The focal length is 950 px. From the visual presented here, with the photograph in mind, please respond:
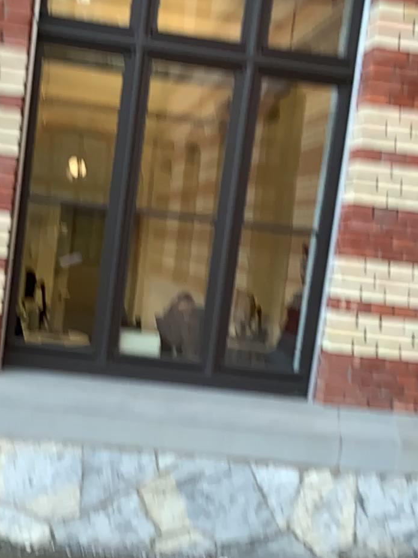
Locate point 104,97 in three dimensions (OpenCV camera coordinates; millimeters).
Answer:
(-543, -931, 4956)

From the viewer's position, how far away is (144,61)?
4979 mm

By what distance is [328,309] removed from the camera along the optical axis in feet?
16.3

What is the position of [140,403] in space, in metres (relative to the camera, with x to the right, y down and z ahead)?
(-0.34, 0.63, 4.73)

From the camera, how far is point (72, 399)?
4671 millimetres

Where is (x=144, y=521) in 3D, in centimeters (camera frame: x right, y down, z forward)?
(-32, 122, 474)

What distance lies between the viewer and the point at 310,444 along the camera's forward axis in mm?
4878

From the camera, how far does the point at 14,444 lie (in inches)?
181

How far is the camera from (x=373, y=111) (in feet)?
16.4

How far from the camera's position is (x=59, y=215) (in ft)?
16.3

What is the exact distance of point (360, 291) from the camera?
16.4ft

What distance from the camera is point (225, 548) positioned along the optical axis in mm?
4795
